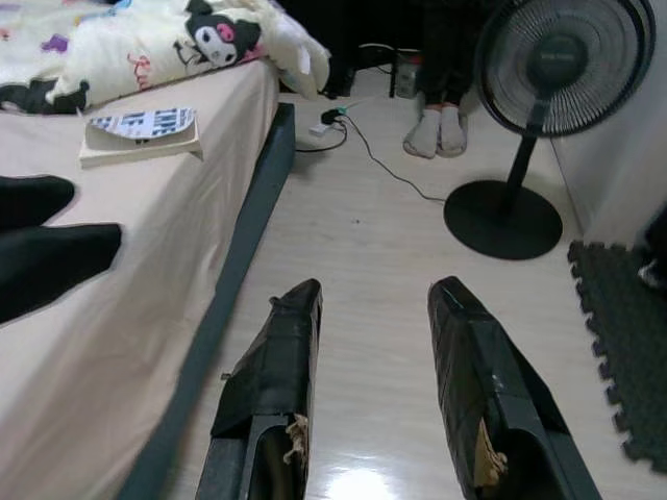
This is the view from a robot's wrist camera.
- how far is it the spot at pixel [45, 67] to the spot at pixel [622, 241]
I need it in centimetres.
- 137.5 centimeters.
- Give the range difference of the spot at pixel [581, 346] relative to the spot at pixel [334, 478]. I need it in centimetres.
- 15.1 centimeters.
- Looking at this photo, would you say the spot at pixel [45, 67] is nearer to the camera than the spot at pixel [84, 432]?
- No.
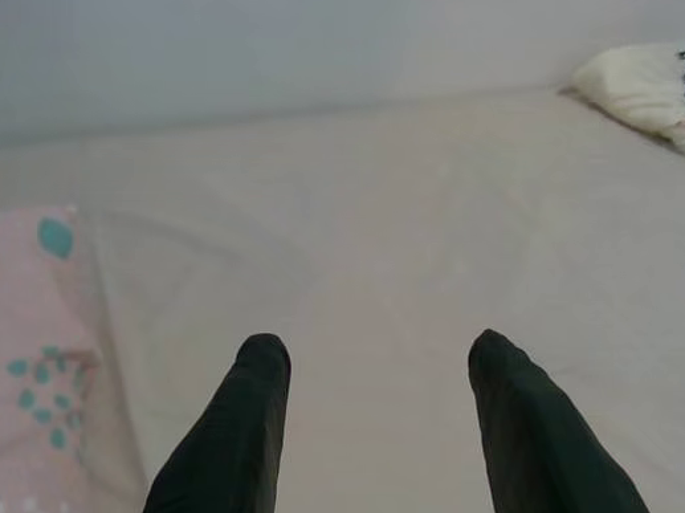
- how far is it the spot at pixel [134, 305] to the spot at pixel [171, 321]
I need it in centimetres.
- 4.7 centimeters.
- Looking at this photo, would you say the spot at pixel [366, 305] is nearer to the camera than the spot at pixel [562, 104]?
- Yes.
